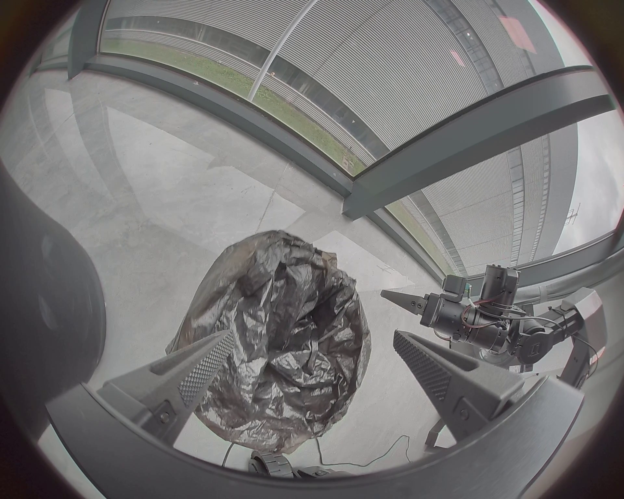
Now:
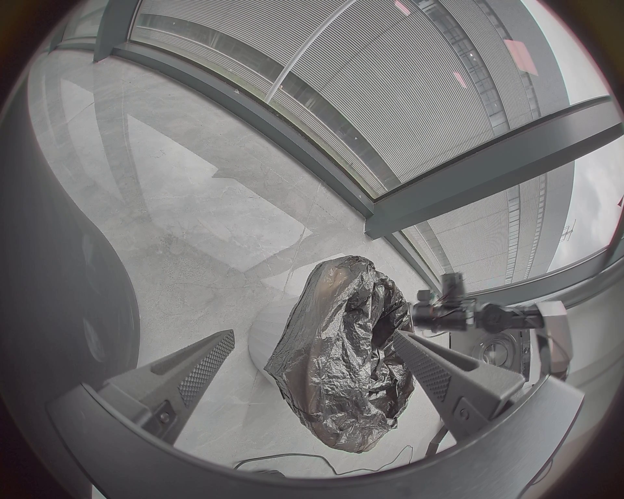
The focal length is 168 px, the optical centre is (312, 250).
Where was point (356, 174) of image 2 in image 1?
[331, 152]
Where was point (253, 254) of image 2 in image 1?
[206, 241]
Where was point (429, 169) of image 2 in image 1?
[411, 138]
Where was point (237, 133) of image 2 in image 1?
[196, 124]
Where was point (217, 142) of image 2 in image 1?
[174, 135]
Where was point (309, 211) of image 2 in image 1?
[272, 193]
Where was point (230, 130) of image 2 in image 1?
[188, 122]
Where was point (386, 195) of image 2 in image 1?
[366, 171]
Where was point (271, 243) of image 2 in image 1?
[226, 229]
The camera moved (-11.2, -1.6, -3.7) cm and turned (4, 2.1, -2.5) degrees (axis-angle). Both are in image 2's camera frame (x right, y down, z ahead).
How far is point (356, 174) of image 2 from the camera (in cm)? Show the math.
Match in image 1: (331, 152)
Lens distortion: too large to triangulate
Depth by eye ≈ 62.6 cm
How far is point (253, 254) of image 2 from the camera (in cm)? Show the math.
Match in image 1: (206, 241)
Lens distortion: too large to triangulate
Depth by eye ≈ 35.2 cm
